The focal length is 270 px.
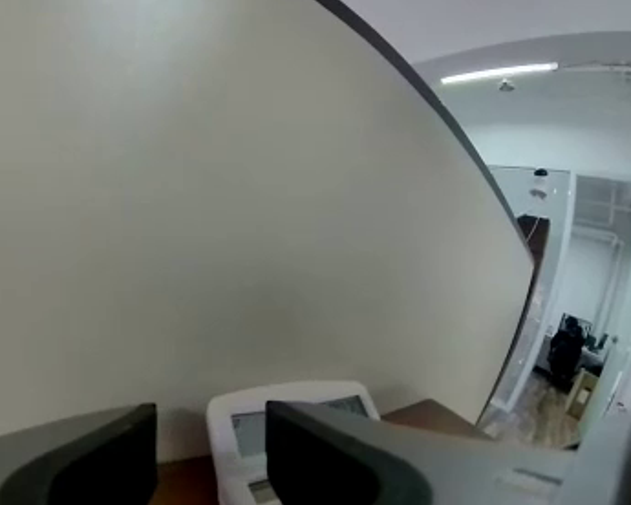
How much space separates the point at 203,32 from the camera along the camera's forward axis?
89 millimetres

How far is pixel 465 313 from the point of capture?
0.33 meters

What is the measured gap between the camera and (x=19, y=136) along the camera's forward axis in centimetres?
5.2

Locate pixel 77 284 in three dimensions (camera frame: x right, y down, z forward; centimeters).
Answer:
(-8.1, 1.0, 7.2)

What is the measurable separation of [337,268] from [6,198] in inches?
6.07

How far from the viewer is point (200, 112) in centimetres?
9.4

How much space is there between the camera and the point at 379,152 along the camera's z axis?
0.17 metres

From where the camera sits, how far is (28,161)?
55 millimetres

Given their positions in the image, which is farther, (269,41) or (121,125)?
(269,41)

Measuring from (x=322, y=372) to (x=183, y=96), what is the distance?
167 millimetres

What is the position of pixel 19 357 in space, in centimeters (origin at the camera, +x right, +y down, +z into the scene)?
(-10.4, 3.8, 5.8)

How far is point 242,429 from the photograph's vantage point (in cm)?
10.7

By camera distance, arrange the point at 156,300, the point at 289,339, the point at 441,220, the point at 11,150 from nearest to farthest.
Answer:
the point at 11,150
the point at 156,300
the point at 289,339
the point at 441,220

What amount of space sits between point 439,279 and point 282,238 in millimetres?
183

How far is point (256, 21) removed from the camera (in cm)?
10.3

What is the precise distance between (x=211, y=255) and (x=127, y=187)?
0.140 feet

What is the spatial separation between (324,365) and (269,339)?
52 millimetres

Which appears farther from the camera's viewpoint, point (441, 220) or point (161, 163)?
point (441, 220)

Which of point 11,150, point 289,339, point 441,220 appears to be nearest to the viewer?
point 11,150

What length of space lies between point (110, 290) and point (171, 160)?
0.177ft

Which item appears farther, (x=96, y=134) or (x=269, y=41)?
(x=269, y=41)

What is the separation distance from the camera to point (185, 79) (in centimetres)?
8.7

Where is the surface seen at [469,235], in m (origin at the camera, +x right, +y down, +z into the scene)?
(0.159, -0.019, 0.289)
